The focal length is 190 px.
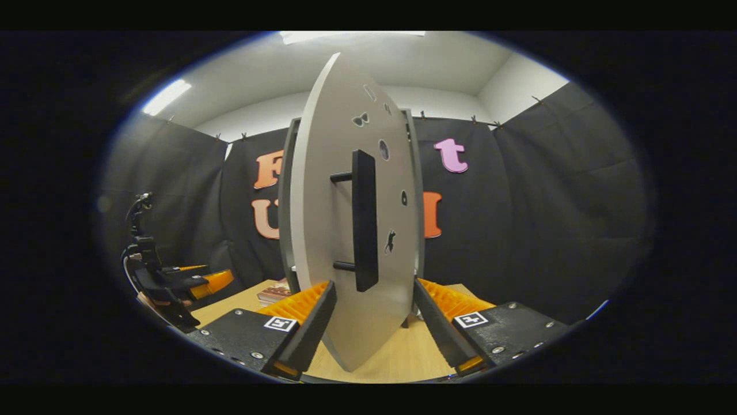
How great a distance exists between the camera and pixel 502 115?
135.7 centimetres

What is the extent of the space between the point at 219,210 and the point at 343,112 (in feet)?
3.86

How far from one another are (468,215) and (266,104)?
242.5 centimetres

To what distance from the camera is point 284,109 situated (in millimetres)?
1534

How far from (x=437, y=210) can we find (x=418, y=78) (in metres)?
1.83

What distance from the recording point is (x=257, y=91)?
4.557 ft

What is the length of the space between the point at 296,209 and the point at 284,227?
15.32 inches

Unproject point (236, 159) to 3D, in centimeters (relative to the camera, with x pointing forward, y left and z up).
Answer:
(99.2, 93.3, 41.8)

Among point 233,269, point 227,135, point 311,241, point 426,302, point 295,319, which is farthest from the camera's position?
point 227,135

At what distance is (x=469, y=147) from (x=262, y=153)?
134.5cm

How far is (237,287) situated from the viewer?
0.81 meters

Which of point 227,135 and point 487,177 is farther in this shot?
point 227,135

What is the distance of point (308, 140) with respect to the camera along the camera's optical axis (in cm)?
15.3

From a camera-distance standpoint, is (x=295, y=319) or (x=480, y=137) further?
(x=480, y=137)

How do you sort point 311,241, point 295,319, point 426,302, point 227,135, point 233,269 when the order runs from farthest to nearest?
point 227,135, point 233,269, point 311,241, point 426,302, point 295,319

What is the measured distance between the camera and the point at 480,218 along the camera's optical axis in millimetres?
913

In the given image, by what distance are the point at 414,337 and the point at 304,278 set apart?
0.59 m

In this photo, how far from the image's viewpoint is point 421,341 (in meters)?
0.45

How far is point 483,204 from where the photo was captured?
36.13 inches

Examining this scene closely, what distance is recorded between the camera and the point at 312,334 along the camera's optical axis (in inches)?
3.08

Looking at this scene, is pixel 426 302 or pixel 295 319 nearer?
pixel 295 319

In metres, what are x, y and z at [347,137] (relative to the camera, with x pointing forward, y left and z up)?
(0.212, 0.028, 0.107)

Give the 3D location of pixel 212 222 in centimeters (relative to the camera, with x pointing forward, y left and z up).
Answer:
(82.6, 97.3, -7.4)
